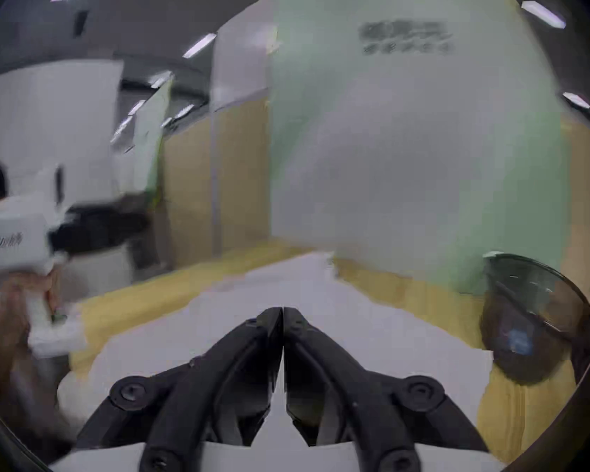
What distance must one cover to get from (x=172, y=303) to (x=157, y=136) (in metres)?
1.895

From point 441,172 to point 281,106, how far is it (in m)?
0.608

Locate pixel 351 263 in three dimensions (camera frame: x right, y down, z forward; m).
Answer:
(0.194, 0.095, 0.667)

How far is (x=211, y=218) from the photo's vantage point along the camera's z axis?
3.637ft

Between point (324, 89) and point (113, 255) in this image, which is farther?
point (113, 255)

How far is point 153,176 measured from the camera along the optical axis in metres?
1.579

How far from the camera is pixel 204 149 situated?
3.343 ft

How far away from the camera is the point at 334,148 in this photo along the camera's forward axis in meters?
0.605

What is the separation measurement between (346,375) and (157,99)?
2.584 metres

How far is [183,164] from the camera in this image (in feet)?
4.014

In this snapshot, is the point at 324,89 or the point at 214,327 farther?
the point at 324,89

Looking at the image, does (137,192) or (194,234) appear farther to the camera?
(137,192)

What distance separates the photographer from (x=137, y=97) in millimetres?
3298

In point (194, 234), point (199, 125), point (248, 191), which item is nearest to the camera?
point (248, 191)

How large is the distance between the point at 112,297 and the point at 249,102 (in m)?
0.912

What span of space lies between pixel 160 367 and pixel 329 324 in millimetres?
325

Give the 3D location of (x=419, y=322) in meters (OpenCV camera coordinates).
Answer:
(0.275, 0.190, 0.360)

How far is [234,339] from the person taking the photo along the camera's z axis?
7.6cm

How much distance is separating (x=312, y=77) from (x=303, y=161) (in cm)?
32.8

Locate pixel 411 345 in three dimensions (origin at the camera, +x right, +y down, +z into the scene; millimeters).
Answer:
(222, 208, 301)

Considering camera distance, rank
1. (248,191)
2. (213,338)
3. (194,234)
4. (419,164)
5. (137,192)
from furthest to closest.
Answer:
(137,192)
(194,234)
(248,191)
(419,164)
(213,338)

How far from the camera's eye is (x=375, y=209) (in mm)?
580

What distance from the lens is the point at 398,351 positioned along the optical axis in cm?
29.7
